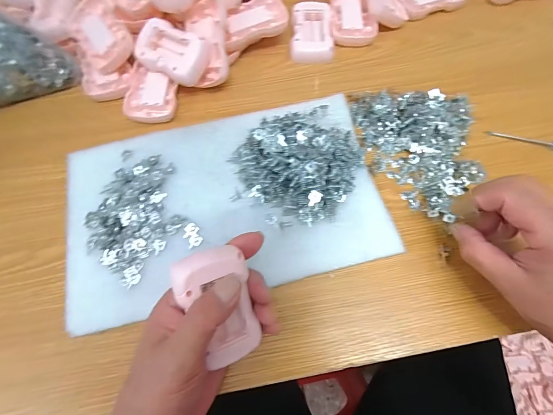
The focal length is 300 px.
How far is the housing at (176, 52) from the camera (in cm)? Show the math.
Opposite edges: (138, 35), (205, 68)
Actual span: about 8.3 cm
Apparent span = sqrt((205 - 138)^2 + (68 - 35)^2) = 75 px
Distance from the camera = focal length * actual span / apparent span = 300 * 8.3 / 75 = 33.2 cm
